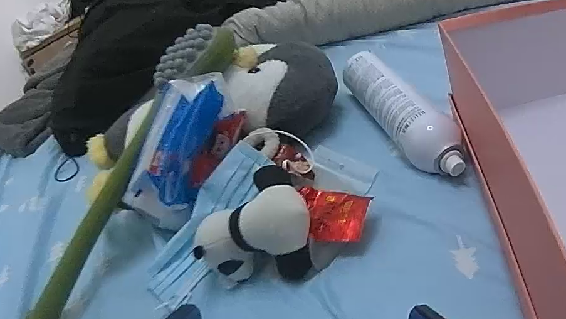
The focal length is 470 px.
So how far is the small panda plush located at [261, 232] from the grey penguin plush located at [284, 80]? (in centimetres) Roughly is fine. 20 cm
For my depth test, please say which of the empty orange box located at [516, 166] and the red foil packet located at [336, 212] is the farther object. the red foil packet
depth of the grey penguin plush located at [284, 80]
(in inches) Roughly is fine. 20 in
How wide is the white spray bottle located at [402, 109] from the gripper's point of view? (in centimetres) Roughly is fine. 6 cm
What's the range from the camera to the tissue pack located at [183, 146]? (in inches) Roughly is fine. 17 in
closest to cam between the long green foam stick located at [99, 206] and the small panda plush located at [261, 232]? the small panda plush
